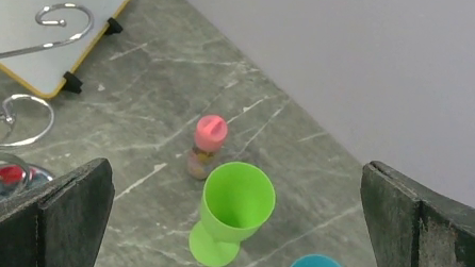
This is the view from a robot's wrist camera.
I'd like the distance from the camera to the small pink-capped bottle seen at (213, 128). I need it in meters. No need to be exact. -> The depth is 0.56 m.
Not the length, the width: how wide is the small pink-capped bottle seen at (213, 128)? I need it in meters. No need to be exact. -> 0.04 m or so.
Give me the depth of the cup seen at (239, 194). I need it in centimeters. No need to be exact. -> That's 53 cm.
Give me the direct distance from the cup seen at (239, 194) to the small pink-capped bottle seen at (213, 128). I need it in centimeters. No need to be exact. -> Best guess: 9 cm.
